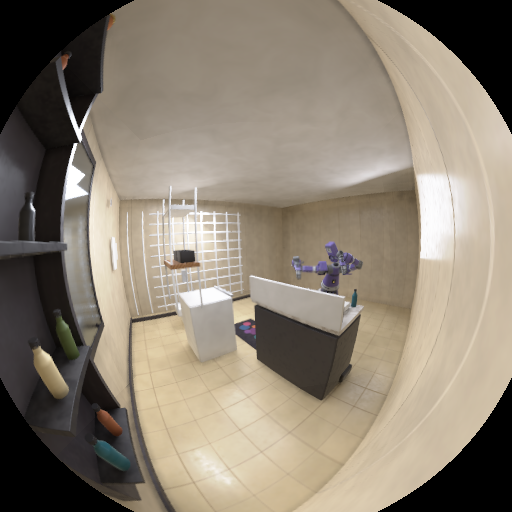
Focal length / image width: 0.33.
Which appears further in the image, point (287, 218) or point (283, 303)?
point (287, 218)

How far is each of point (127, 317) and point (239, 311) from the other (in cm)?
243.5

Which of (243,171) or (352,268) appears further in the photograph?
(243,171)

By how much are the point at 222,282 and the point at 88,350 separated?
4.127 meters

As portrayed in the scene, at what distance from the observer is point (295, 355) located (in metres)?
1.441

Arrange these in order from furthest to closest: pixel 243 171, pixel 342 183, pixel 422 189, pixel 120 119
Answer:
pixel 342 183
pixel 243 171
pixel 422 189
pixel 120 119

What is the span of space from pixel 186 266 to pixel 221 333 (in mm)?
1005

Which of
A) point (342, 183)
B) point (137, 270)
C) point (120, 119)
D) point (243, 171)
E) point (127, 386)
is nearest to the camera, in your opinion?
point (120, 119)

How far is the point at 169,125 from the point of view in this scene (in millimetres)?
1035

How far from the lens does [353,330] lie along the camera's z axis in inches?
51.94

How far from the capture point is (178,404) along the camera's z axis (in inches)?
44.53

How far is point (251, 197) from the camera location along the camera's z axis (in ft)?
13.345

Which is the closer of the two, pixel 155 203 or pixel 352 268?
pixel 352 268

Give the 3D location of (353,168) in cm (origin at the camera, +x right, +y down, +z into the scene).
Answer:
(146.1, -131.1, 203.4)

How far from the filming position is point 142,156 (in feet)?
4.663

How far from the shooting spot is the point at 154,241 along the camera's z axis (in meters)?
3.314

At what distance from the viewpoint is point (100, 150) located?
38.76 inches

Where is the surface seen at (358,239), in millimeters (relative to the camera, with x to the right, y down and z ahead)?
(2513, -405, 3655)

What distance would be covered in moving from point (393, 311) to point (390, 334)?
3.407 ft

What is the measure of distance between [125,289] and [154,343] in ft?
5.141

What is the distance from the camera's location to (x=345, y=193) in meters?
3.471

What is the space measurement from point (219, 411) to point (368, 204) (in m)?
4.615

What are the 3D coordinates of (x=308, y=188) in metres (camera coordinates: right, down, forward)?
(1.106, -1.422, 3.288)
